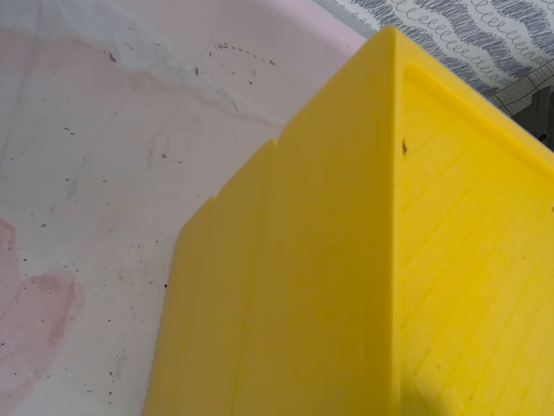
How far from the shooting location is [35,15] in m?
0.308

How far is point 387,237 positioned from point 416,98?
0.054 metres

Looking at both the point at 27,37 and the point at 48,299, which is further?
the point at 27,37

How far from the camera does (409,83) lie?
0.116 meters

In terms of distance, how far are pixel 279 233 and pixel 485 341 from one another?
74 mm

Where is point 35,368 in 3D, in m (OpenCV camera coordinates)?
(-0.126, 0.083, 0.244)

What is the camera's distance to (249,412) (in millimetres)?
121

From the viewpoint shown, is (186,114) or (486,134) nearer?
(486,134)

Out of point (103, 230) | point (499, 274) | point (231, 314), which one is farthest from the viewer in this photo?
point (103, 230)

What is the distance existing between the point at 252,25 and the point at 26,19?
162 millimetres

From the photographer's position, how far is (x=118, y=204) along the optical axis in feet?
0.947

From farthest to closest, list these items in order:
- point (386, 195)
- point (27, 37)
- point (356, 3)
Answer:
point (356, 3) → point (27, 37) → point (386, 195)

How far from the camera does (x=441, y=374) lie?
87 millimetres

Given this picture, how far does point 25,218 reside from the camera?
0.876 feet

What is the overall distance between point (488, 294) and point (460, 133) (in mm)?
52

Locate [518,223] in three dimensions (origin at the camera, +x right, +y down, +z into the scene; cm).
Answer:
(8.7, 0.5, 12.5)

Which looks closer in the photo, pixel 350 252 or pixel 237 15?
pixel 350 252

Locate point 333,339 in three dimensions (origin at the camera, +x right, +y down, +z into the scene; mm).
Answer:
(14, 30, 91)

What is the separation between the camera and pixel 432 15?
43.8cm

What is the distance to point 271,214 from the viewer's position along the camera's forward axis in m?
0.148

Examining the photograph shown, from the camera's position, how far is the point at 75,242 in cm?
27.2

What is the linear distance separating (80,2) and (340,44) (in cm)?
22.8

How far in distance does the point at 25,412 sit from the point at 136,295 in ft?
0.246
